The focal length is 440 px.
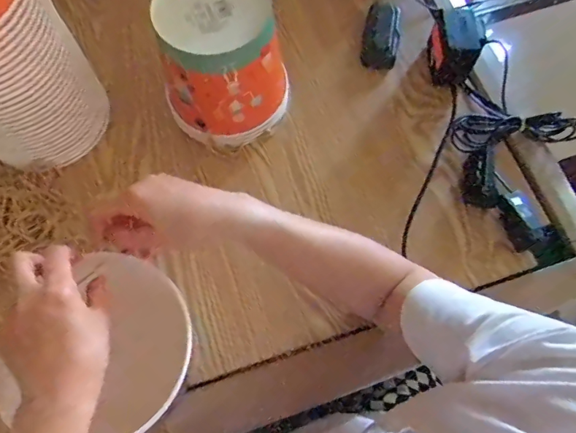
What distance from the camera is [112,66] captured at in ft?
2.09

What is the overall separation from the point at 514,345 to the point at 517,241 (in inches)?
10.26

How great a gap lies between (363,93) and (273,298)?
317 millimetres

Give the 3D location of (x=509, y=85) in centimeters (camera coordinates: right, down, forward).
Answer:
(41.2, -24.3, 81.1)

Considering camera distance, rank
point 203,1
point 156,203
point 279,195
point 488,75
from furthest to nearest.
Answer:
point 488,75, point 279,195, point 203,1, point 156,203

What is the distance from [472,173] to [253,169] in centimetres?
27.8

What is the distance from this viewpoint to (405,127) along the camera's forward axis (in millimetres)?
611

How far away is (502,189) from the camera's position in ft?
1.79

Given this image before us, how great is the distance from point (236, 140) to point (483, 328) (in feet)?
1.25

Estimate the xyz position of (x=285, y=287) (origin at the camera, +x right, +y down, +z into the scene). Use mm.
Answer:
(-3, 83, 515)

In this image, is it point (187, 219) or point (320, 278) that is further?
point (320, 278)

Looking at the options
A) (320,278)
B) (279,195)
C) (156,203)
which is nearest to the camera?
(156,203)

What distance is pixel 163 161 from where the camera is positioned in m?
0.58

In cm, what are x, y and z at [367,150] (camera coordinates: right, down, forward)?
(10.9, -9.1, 60.3)

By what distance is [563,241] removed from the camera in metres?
0.55

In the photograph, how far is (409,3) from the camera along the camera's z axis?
675 mm

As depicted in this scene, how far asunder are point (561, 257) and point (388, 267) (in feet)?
0.83

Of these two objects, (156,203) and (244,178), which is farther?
(244,178)

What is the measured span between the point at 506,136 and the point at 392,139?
14.8cm

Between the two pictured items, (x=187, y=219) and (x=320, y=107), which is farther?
(x=320, y=107)

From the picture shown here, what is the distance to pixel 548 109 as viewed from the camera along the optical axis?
79.6 cm

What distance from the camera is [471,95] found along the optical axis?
0.60 meters

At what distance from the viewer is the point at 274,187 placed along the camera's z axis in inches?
22.52
